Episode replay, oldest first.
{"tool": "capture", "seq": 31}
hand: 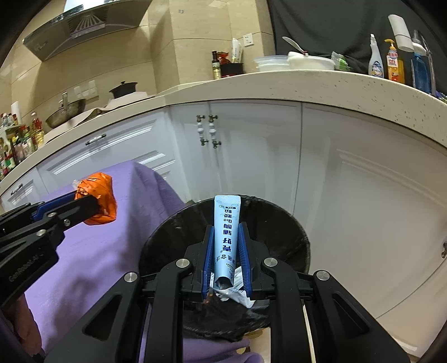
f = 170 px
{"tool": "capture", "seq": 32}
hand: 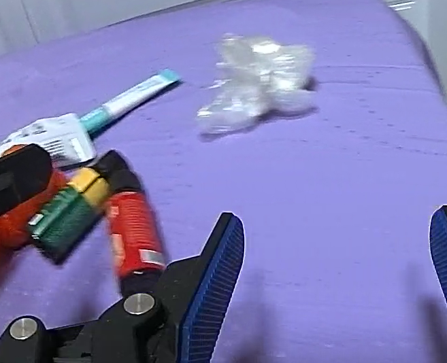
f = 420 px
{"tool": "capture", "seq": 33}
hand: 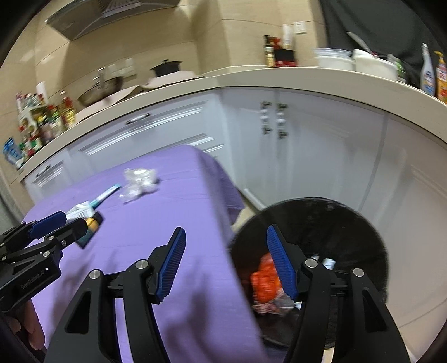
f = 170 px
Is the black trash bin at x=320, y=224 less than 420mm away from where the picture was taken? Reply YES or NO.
YES
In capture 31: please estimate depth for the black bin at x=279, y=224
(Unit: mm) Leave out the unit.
310
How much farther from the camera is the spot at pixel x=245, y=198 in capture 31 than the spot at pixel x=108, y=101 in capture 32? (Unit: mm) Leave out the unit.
63
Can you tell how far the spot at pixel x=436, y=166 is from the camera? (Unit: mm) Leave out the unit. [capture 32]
189
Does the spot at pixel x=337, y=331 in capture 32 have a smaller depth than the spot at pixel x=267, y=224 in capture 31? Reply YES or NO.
YES
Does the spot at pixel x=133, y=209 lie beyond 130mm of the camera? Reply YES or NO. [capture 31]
YES
